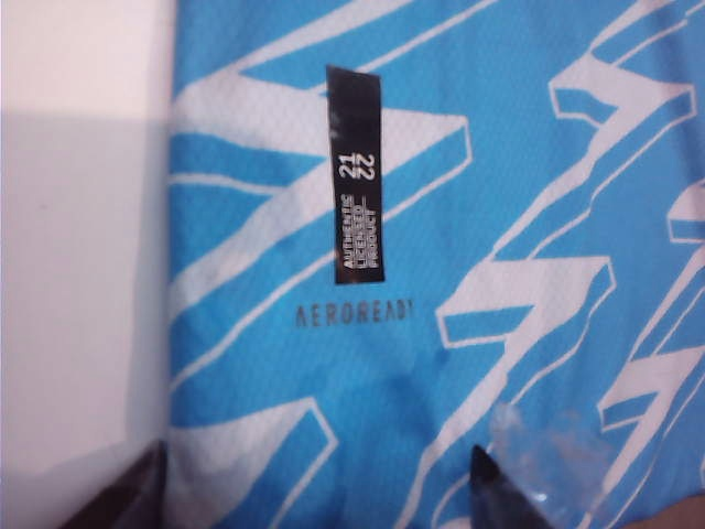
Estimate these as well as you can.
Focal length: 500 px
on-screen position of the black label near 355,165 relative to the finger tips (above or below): Above.
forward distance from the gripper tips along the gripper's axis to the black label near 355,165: 5.9 centimeters.
